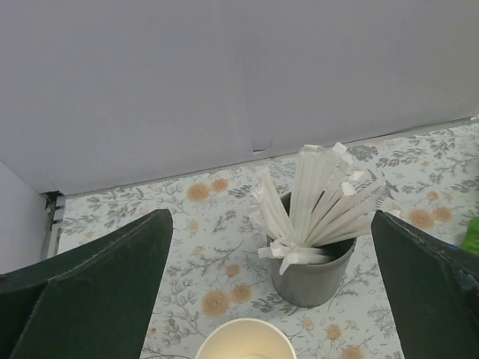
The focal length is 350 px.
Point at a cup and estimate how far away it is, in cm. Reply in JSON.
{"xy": [248, 352], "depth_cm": 36.6}
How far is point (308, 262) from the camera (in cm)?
37.9
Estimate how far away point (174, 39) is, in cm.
45.5
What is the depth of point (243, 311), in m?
0.499
